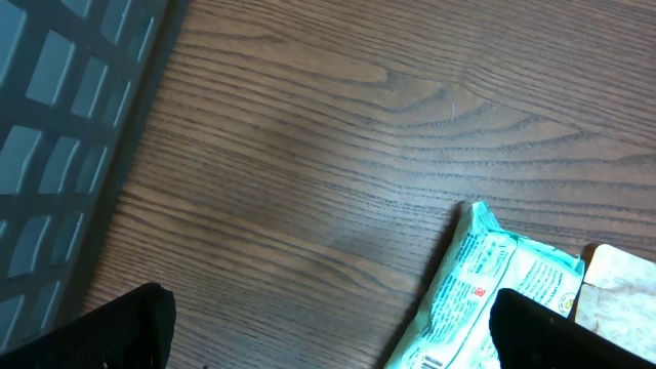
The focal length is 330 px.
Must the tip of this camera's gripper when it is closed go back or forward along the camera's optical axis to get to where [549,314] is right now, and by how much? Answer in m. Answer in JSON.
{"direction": "back", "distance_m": 0.020}

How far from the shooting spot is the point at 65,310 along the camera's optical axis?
183 mm

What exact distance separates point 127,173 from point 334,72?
0.497 ft

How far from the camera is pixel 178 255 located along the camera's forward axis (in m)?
0.214

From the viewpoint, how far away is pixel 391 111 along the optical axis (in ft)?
0.712

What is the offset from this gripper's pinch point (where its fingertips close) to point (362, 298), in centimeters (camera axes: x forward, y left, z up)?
(11.5, -2.2, -3.8)

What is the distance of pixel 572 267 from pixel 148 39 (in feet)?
0.857

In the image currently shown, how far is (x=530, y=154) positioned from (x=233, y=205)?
19.5 centimetres

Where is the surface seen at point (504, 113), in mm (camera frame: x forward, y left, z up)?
(216, -114, 47)

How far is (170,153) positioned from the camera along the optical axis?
21.8 cm

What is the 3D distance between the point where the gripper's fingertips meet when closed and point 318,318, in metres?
0.126

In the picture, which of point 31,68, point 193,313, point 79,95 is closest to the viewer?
point 31,68

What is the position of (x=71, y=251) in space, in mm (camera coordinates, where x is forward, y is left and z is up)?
(172, 135, -34)

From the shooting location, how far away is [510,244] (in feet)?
0.593

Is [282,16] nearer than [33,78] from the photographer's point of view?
No

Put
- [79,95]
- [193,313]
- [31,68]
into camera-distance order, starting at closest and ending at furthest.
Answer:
[31,68] < [79,95] < [193,313]

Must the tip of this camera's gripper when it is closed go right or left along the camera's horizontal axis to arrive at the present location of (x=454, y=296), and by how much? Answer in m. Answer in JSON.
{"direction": "right", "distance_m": 0.071}

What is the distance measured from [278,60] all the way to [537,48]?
172mm

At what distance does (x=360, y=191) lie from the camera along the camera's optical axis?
8.44 inches

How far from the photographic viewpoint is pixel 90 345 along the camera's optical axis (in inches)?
2.60

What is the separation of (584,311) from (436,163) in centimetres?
13.1

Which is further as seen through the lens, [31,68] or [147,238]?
[147,238]

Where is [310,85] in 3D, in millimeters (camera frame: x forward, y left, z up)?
(219, 13, 66)

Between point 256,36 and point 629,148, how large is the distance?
0.255 metres

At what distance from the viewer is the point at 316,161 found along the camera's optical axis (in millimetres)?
216

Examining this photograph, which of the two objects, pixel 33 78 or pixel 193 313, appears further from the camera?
pixel 193 313

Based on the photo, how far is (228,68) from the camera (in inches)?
8.69
